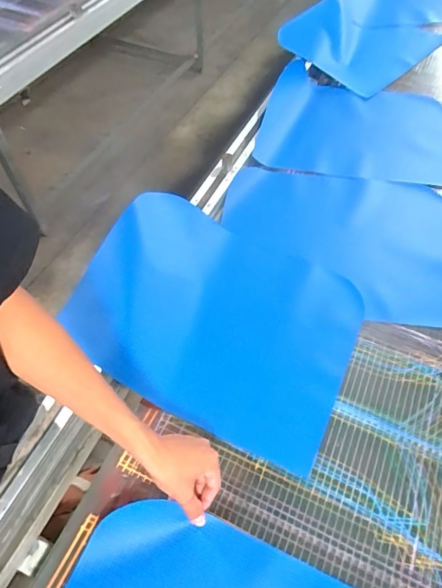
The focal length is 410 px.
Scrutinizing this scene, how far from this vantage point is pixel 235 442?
59.6 cm

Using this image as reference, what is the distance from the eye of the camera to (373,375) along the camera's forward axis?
2.170ft

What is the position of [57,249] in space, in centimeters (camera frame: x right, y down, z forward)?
(-73.3, -20.0, 182.3)

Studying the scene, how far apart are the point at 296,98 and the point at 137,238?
2.211 feet

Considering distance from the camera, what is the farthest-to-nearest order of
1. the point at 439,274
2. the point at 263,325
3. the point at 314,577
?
the point at 439,274 > the point at 263,325 > the point at 314,577

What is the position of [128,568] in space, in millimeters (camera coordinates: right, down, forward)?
(-116, 346, 510)

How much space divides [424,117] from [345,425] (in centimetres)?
86.7

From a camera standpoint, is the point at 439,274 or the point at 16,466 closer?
the point at 16,466

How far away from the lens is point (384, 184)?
903mm

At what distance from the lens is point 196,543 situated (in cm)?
51.8

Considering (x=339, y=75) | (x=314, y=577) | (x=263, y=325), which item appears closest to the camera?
(x=314, y=577)

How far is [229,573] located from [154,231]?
535 millimetres

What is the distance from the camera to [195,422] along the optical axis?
61.0cm

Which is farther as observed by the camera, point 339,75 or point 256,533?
point 339,75

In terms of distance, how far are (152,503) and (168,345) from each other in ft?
0.764

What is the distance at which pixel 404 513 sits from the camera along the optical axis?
1.800ft

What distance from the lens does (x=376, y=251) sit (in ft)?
2.619

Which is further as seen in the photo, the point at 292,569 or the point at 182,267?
the point at 182,267

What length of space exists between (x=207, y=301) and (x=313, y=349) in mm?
199

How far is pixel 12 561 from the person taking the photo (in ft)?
1.721

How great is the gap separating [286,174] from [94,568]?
2.641 ft

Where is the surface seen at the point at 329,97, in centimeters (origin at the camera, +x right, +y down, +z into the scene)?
(29.8, -54.1, 111.7)

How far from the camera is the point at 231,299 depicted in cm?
72.5
